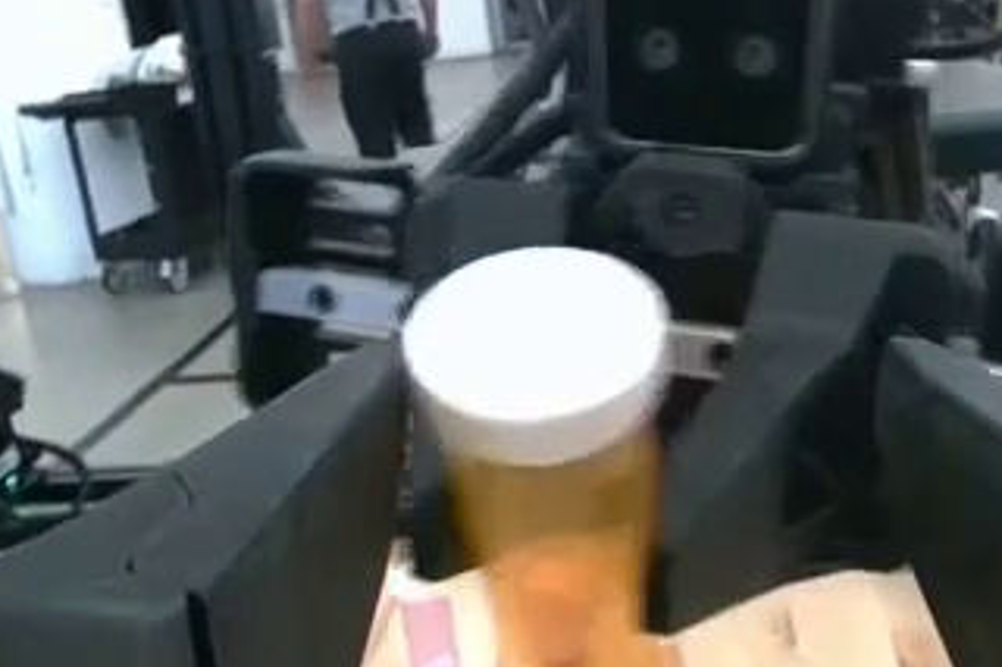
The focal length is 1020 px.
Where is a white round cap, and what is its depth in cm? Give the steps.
Location: (533, 352)
Edges: (405, 356), (665, 356)
Apparent size = 665 − 405 = 260 px
Actual size ≈ 2.6 cm
Distance from the camera = focal length × actual size / apparent size = 1020 × 2.6 / 260 = 10.2 cm
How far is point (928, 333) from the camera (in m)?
0.158
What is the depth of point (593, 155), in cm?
19.7
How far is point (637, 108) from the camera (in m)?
0.194
